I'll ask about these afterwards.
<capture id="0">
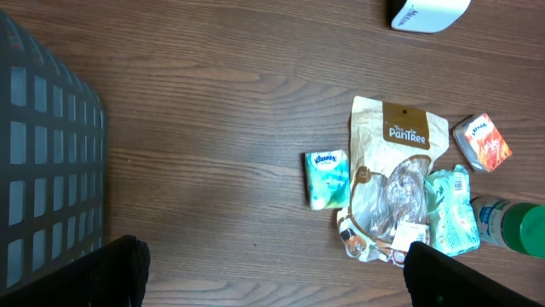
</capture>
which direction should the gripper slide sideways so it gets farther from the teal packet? left
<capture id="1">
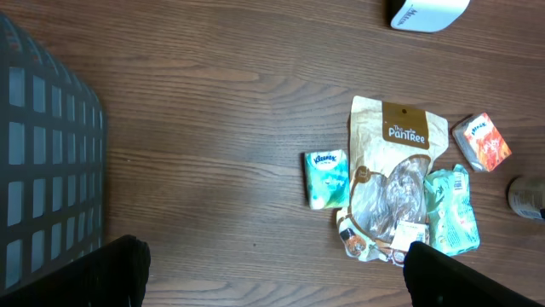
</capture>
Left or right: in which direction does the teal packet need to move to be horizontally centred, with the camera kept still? left
